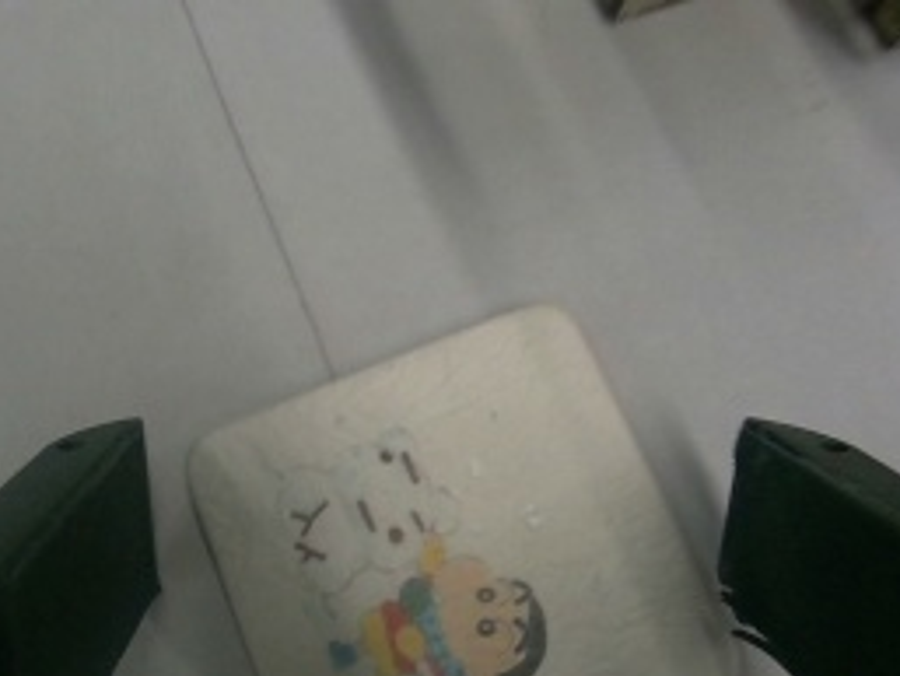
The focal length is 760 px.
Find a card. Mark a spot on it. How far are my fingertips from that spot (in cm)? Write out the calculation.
Where the fingertips would meet: at (430, 464), depth ≈ 11.2 cm
Card: at (471, 593), depth ≈ 9.8 cm
Ahead = object depth - fingertip depth = 9.8 - 11.2 = -1.4 cm
Right of the fingertips ≈ 0.4 cm
Down from the fingertips ≈ 1.6 cm
Straight-line distance = sqrt(ahead^2 + right^2 + down^2) = sqrt((-1.4)^2 + 0.4^2 + 1.6^2) = 2.2 cm
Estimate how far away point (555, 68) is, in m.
0.12
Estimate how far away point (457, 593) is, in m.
0.10
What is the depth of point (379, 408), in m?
0.10
